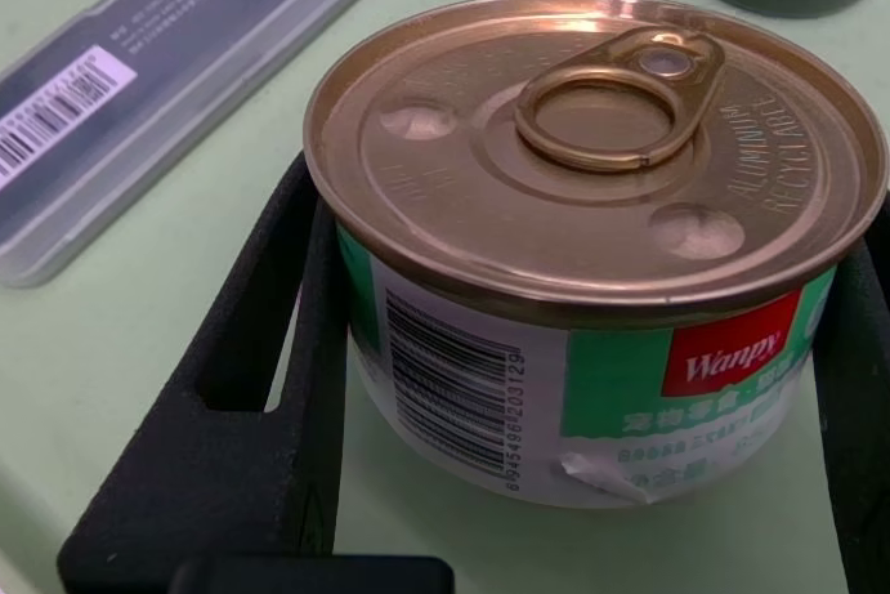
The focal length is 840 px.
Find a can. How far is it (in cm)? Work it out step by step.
Position in the image: (599, 161)
Edges: (307, 115), (809, 342)
Apparent span = sqrt((809 - 307)^2 + (342 - 115)^2) = 551 px
Real span ≈ 6.6 cm
Distance from the camera = focal length * real span / apparent span = 840 * 6.6 / 551 = 10.1 cm
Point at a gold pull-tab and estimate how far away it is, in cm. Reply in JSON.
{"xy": [657, 61], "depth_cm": 11.2}
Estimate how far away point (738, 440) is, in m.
0.099
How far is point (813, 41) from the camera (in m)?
0.177
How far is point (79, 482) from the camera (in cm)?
13.7
